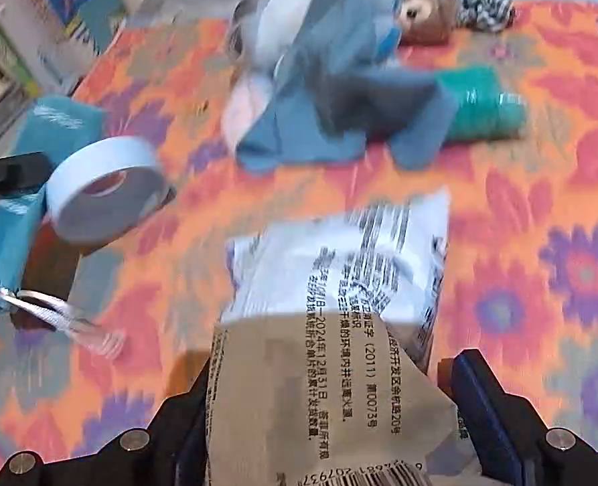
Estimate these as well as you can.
Prompt: Between the white printed soft packet located at (x=339, y=310) and the point at (x=29, y=234), how far is it, in centimeters?
Response: 17.5 cm

Prompt: The white printed soft packet located at (x=339, y=310) further away than the point at (x=29, y=234)?
Response: Nope

Prompt: camera to the point at (x=419, y=5) distance pls
Answer in centimeters.
Response: 22.6 cm

Prompt: What depth does the camera see the point at (x=226, y=121) at, in centimeters?
Response: 23.5 cm

Prompt: What's the distance to the point at (x=460, y=391) from the camera position, in centimeters?
Response: 9.2 cm

Prompt: From where this photo was taken, how far away is the point at (x=315, y=45), in centimeters?
Response: 17.4 cm

Prompt: Estimate the camera's range to the point at (x=383, y=94). Answer in centimeters.
Response: 16.5 cm

Prompt: Give the depth of the point at (x=444, y=9) relative to the camera. Answer in centimeters.
Response: 22.1 cm

